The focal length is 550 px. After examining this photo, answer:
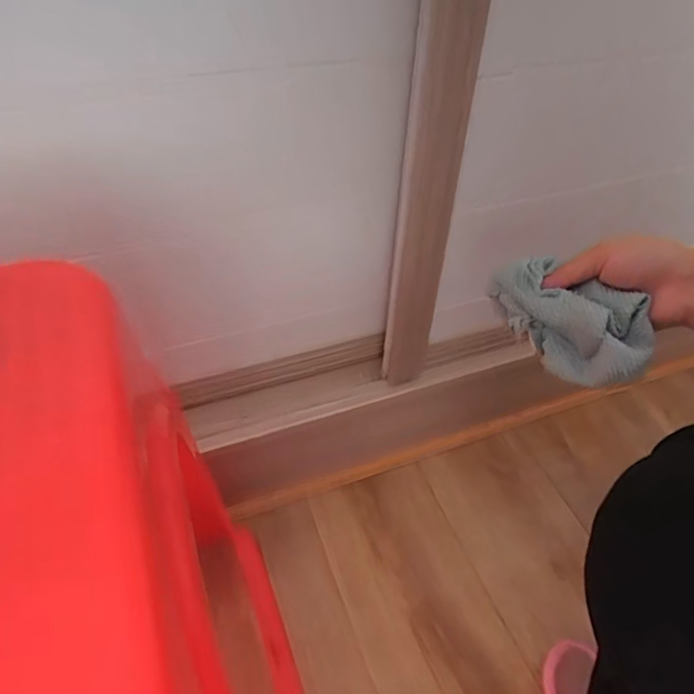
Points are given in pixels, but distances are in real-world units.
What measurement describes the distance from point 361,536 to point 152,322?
372 mm

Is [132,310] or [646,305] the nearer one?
[646,305]

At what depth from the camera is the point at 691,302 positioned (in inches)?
15.06

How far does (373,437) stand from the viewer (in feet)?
2.32

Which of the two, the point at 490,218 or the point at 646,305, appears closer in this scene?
the point at 646,305

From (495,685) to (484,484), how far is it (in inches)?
10.00

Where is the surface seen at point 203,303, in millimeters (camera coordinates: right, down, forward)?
(-145, -45, 556)

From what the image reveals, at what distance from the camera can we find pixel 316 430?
0.66 metres

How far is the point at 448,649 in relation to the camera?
0.62 metres

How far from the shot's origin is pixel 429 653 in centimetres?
62.0

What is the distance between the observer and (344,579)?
26.19 inches

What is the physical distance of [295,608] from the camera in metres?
0.64

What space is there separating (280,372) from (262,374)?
0.069 ft

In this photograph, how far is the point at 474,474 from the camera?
0.79 metres

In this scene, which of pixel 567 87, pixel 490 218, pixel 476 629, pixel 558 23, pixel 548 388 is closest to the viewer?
pixel 558 23

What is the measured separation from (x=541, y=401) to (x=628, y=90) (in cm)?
44.9

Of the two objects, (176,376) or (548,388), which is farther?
(548,388)

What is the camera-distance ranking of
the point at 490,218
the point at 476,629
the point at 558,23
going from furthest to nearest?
the point at 476,629
the point at 490,218
the point at 558,23

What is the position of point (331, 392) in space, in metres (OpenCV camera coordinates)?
(-0.020, 0.056, 0.676)

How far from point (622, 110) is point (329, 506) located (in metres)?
0.57

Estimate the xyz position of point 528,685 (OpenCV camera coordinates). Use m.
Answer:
(0.197, 0.367, 0.594)

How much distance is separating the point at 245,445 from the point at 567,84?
49.9cm

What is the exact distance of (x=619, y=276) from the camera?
0.41 meters
